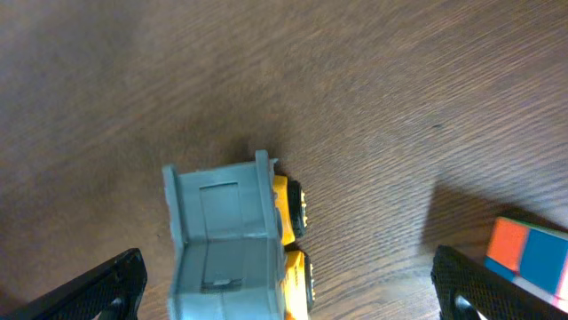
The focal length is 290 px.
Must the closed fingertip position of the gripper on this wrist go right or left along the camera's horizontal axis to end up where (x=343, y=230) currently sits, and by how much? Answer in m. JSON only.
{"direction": "right", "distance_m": 0.039}

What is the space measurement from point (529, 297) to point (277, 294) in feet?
0.25

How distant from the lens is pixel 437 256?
0.09 metres

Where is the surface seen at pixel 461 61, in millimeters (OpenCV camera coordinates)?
(109, -59, 172)

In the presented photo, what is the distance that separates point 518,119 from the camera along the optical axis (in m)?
0.17

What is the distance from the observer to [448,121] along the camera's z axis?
173 millimetres

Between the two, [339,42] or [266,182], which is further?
[339,42]

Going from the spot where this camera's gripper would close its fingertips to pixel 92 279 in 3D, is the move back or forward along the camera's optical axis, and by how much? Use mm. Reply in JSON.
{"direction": "back", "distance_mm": 24}

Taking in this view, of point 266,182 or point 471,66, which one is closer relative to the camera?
point 266,182

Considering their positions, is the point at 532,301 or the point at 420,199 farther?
the point at 420,199

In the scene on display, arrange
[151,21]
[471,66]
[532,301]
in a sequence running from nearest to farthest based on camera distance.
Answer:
[532,301], [471,66], [151,21]

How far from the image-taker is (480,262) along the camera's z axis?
0.566 feet

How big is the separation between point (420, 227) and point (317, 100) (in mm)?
101

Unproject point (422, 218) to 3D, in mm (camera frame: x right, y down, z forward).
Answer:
(86, 36, 176)

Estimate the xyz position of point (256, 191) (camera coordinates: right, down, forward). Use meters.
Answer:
(-0.010, 0.014, 0.122)

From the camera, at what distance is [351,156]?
180 millimetres

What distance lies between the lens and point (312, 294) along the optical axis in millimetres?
177

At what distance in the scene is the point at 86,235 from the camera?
0.20m

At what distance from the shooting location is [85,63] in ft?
0.65

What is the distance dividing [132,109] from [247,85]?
0.08 meters

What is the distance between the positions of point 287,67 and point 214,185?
9.7 centimetres

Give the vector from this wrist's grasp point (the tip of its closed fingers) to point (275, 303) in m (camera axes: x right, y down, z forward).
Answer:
(-0.002, 0.019, 0.013)

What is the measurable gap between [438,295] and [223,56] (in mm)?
172

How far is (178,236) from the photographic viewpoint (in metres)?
0.12

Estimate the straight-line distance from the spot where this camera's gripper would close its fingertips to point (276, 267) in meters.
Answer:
0.02

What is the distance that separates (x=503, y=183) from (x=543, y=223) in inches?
1.26

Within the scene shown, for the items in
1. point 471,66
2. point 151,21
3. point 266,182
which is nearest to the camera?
point 266,182
